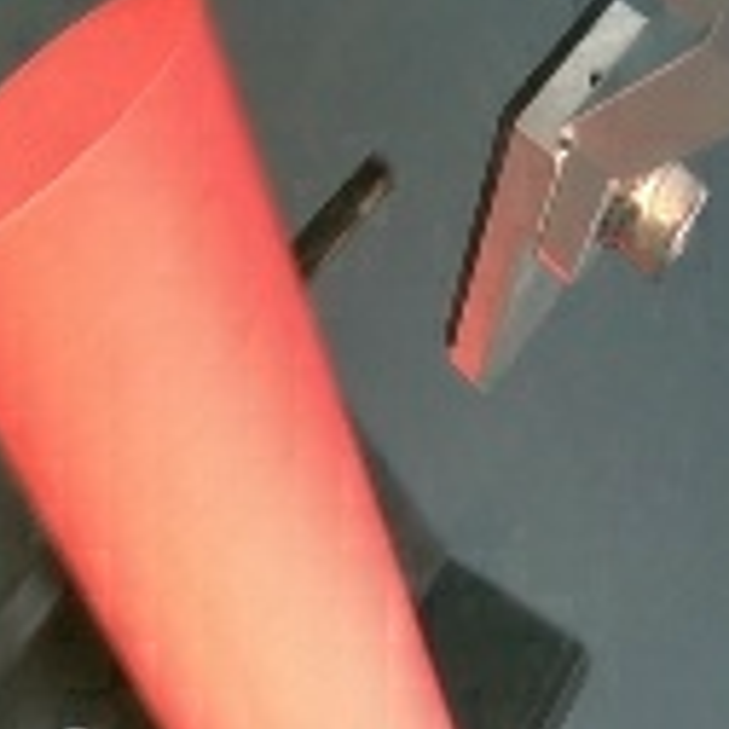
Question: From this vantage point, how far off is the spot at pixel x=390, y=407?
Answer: 26.2 centimetres.

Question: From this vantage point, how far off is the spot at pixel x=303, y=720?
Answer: 16.4 centimetres.

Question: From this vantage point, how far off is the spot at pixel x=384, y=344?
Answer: 26.4 centimetres.

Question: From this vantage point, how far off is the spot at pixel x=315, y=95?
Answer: 26.8 centimetres.

